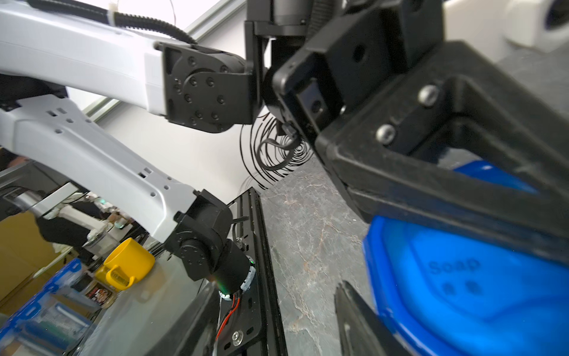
Input: Between pixel 310,312 and pixel 51,17, what's the distance? Answer in m. Reply in plain English.
Output: That's roughly 0.350 m.
Input: Between pixel 455,74 and pixel 300,86, what's the distance? Answer in m. Reply in plain English.
Output: That's roughly 0.058 m.
Input: Between pixel 169,167 and pixel 50,187, what's the distance? Answer in m. Reply in plain English.
Output: That's roughly 0.319 m.
Input: please estimate depth for pixel 300,86
Answer in m. Reply in plain English.
Output: The depth is 0.084 m.
Input: What's the distance to pixel 50,187 from the camera position? Answer in m. Reply in plain English.
Output: It's about 0.543 m away.
